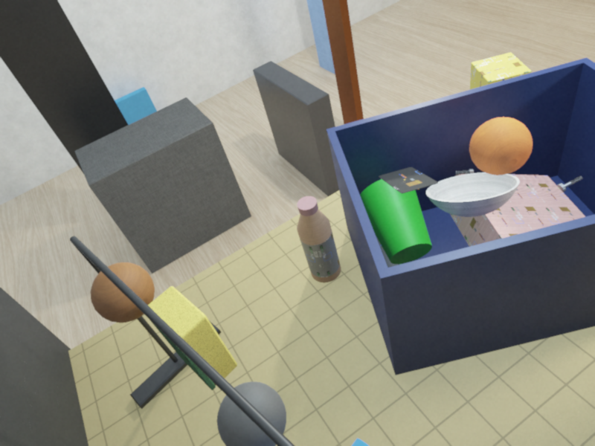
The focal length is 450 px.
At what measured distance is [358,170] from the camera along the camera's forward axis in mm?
732

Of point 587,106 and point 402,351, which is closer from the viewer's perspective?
point 402,351

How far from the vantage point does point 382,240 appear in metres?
0.65

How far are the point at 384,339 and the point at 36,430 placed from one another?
461 mm

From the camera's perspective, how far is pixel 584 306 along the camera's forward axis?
563 mm

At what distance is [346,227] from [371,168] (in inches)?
5.76

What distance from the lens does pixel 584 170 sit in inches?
28.45

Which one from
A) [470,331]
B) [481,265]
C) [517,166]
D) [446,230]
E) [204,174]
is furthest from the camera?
[204,174]

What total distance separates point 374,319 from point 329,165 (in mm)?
1407

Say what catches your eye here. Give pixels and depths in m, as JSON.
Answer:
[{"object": "ball", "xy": [241, 425], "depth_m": 0.339}, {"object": "cup", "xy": [396, 222], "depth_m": 0.638}, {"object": "bottle", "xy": [317, 241], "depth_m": 0.685}, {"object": "bowl", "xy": [473, 191], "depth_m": 0.658}]

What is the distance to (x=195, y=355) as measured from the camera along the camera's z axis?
0.35m

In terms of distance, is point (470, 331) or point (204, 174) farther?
point (204, 174)

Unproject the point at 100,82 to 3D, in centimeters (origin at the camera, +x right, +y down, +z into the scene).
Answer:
(-89.0, -63.4, 201.5)

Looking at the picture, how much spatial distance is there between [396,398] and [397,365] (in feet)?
0.14

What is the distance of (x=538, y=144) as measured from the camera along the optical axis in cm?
74.9

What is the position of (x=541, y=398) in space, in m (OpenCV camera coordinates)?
(0.304, 0.218, 0.555)

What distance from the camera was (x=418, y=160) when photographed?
0.73 metres

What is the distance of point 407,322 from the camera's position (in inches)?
20.88
